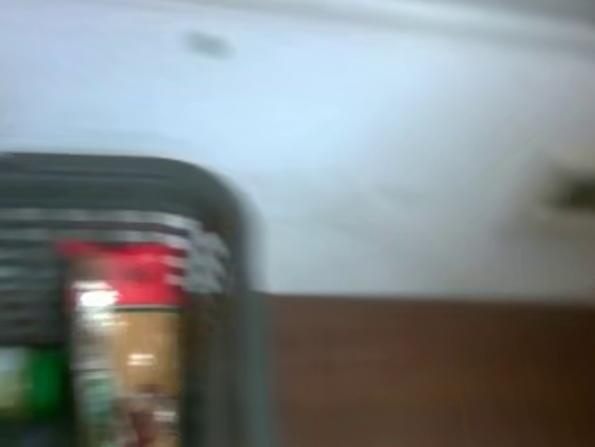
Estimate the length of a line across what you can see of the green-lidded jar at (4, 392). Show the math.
Actual size ~ 6.9 cm
Edge pixels: (4, 346), (4, 418)
Size in pixels = 418 - 346 = 72 px
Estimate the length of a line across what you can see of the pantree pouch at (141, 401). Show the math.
Actual size ~ 8.3 cm
Edge pixels: (76, 405), (177, 399)
Size in pixels = sqrt((177 - 76)**2 + (405 - 399)**2) = 101 px
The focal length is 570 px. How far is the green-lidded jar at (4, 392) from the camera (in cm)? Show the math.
Distance = focal length * actual size / size in pixels = 570 * 6.9 / 72 = 54.6 cm
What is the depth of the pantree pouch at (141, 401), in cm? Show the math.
Distance = focal length * actual size / size in pixels = 570 * 8.3 / 101 = 46.8 cm
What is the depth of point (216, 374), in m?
0.44
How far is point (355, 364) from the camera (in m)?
0.70
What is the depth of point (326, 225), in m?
0.62
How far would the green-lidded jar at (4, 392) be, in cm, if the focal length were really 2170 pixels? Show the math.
Distance = focal length * actual size / size in pixels = 2170 * 6.9 / 72 = 208.0 cm
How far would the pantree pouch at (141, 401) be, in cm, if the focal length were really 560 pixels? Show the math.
Distance = focal length * actual size / size in pixels = 560 * 8.3 / 101 = 46.0 cm
